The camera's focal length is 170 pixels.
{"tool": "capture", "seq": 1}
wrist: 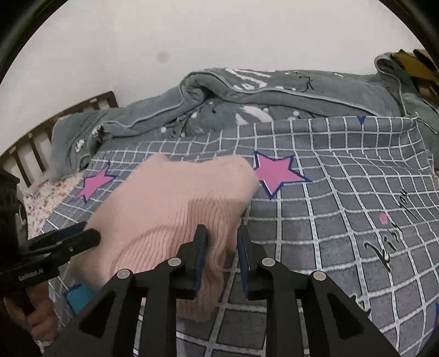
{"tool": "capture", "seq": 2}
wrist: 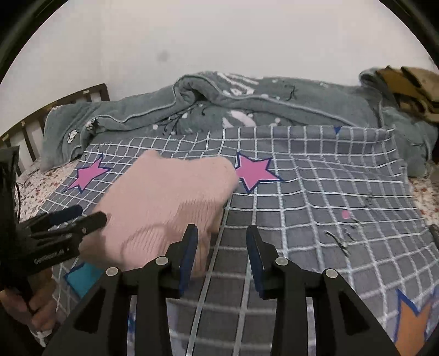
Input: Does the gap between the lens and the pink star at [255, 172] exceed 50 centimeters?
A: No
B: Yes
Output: A
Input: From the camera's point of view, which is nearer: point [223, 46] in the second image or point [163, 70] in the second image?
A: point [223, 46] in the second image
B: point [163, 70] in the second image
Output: A
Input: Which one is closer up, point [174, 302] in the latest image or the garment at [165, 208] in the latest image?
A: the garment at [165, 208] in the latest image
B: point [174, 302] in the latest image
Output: B
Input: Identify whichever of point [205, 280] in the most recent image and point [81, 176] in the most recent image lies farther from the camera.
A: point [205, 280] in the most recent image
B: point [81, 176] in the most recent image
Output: B
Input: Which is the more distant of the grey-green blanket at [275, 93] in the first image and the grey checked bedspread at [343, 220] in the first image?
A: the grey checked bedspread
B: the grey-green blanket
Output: B
